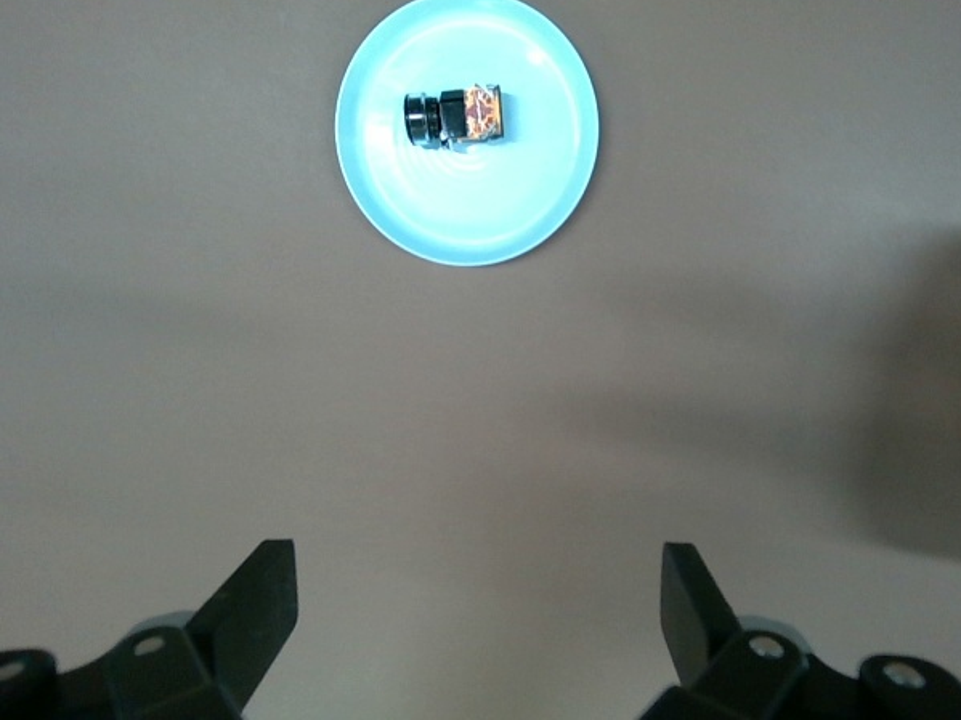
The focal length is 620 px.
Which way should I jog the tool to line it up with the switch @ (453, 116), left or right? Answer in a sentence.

To center on the switch @ (453, 116), the arm must translate left.

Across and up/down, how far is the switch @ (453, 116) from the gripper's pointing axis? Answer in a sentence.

To line the gripper up with the switch @ (453, 116) in its own frame, it should move 3.5 cm left and 19.2 cm up.

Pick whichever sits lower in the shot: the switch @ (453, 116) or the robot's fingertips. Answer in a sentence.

In the shot, the robot's fingertips appear lower than the switch @ (453, 116).

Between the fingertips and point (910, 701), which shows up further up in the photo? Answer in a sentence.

In the photo, the fingertips appear further up.

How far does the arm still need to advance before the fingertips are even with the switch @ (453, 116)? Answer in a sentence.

The approach depth from the fingertips to the switch @ (453, 116) is about 27.5 cm.

